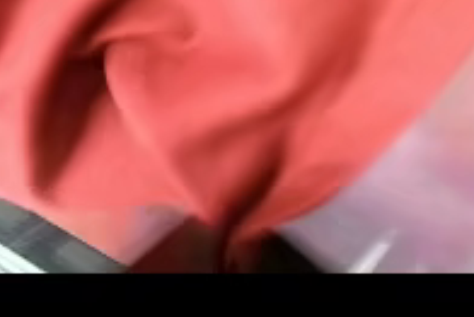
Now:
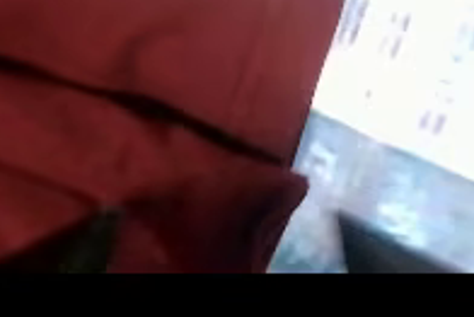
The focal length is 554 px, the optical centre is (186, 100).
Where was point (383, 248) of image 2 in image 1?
on the gripper
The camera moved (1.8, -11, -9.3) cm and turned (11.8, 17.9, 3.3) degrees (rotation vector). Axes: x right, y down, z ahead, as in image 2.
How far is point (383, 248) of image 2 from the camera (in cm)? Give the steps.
Match in image 1: it moves with the camera, so can't triangulate
Depth ~ 15.5 cm
